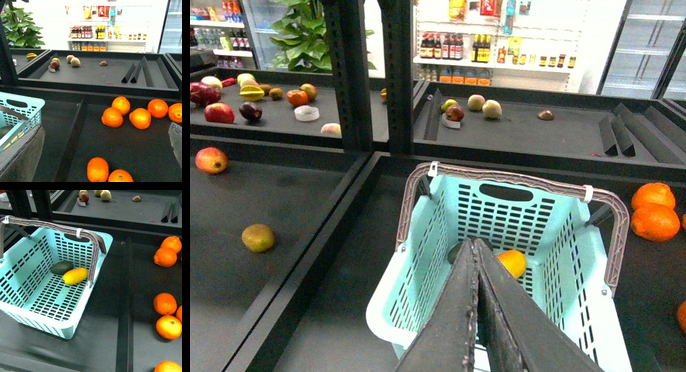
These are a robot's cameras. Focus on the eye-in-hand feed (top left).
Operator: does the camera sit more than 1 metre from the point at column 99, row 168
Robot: No
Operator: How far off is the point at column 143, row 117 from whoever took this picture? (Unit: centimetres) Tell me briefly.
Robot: The camera is separated from the point at column 143, row 117 by 64.7 centimetres.
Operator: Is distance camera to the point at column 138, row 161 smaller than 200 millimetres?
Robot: No
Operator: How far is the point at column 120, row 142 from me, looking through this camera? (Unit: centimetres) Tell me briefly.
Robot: From the viewpoint of this photo, the point at column 120, row 142 is 62.3 centimetres away.
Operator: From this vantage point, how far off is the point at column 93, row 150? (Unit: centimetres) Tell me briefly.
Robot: Along the camera's viewing axis, the point at column 93, row 150 is 59.6 centimetres out.
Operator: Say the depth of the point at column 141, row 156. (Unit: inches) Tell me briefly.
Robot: The camera is separated from the point at column 141, row 156 by 22.1 inches.
